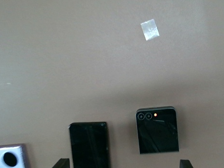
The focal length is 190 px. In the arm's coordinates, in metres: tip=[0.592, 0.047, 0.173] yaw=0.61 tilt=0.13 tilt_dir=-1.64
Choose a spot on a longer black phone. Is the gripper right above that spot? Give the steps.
Longer black phone: at (91, 161)
Spot straight below the gripper: (138, 110)
Gap right in the picture ≈ -0.090 m
Gap up in the picture ≈ -0.098 m
Picture right, in the arm's axes = (cos(yaw), sin(yaw)) = (cos(0.61), sin(0.61)) = (0.820, 0.573)
Picture up, in the arm's axes = (-sin(yaw), cos(yaw)) = (-0.573, 0.820)
Move = gap right × picture right + gap up × picture up = -0.090 × (0.820, 0.573) + (-0.098) × (-0.573, 0.820) = (-0.018, -0.132) m
New position = tip + move = (0.592, 0.047) + (-0.018, -0.132) = (0.574, -0.085) m
Length of the move = √((-0.018)² + (-0.132)²) = 0.133 m
Lined up (within 0.02 m)? 0.133 ≥ 0.02, so no
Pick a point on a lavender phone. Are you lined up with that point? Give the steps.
Lavender phone: at (7, 166)
Spot straight below the gripper: (138, 110)
Gap right in the picture ≈ -0.259 m
Gap up in the picture ≈ -0.113 m
Picture right, in the arm's axes = (cos(yaw), sin(yaw)) = (cos(0.61), sin(0.61)) = (0.820, 0.573)
Picture up, in the arm's axes = (-sin(yaw), cos(yaw)) = (-0.573, 0.820)
Move = gap right × picture right + gap up × picture up = -0.259 × (0.820, 0.573) + (-0.113) × (-0.573, 0.820) = (-0.148, -0.241) m
New position = tip + move = (0.592, 0.047) + (-0.148, -0.241) = (0.444, -0.194) m
Length of the move = √((-0.148)² + (-0.241)²) = 0.283 m
Lined up (within 0.02 m)? 0.283 ≥ 0.02, so no
